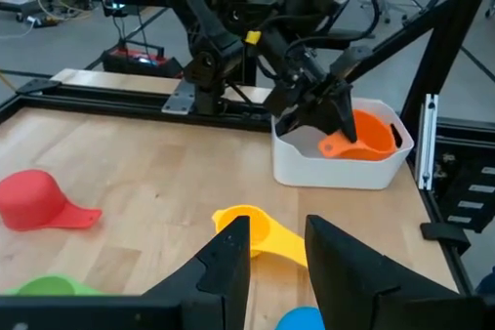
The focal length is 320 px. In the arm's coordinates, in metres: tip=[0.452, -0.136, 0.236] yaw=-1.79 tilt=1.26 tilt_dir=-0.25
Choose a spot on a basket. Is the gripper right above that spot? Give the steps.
Basket: pixel (326, 171)
Spot straight below the gripper: below the picture
Gap right in the picture ≈ 0.115 m
Gap up in the picture ≈ 0.293 m
Picture right, in the arm's axes = (cos(yaw), sin(yaw)) = (cos(-1.79), sin(-1.79)) = (-0.217, -0.976)
Picture up, in the arm's axes = (-sin(yaw), cos(yaw)) = (0.976, -0.217)
Move = gap right × picture right + gap up × picture up = 0.115 × (-0.217, -0.976) + 0.293 × (0.976, -0.217) = (0.261, -0.176) m
New position = tip + move = (0.452, -0.136) + (0.261, -0.176) = (0.713, -0.312) m
Length of the move = √(0.261² + (-0.176)²) = 0.315 m
Lined up (within 0.02 m)? 0.315 ≥ 0.02, so no
